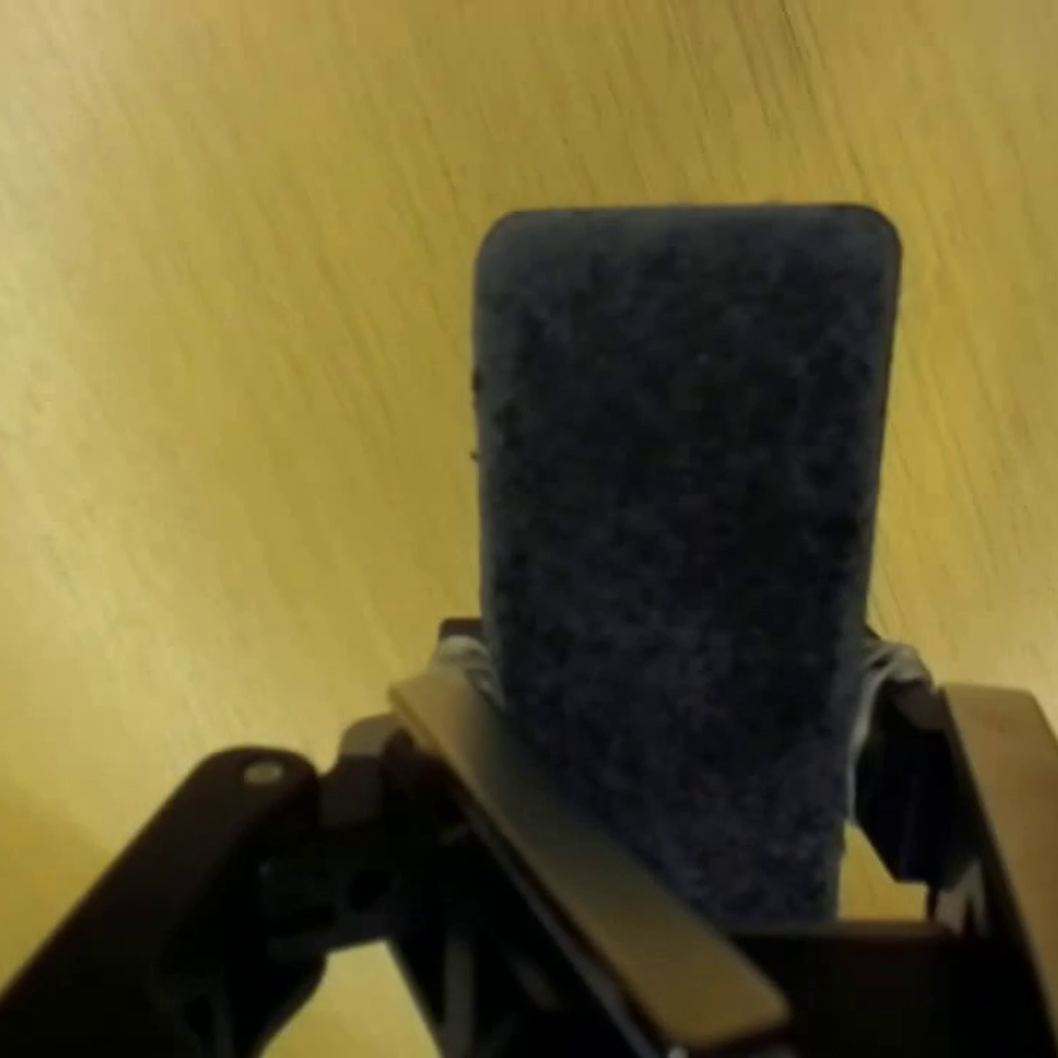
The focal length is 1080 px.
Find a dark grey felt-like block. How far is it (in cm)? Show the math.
Position in the image: (681, 325)
Edge pixels: (484, 547), (868, 572)
Apparent size = sqrt((868 - 484)^2 + (572 - 547)^2) = 385 px
Real size: about 5.2 cm
Depth = focal length * real size / apparent size = 1080 * 5.2 / 385 = 14.6 cm
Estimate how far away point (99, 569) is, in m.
0.339
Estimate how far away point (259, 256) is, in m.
0.301
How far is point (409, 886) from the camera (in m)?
0.115
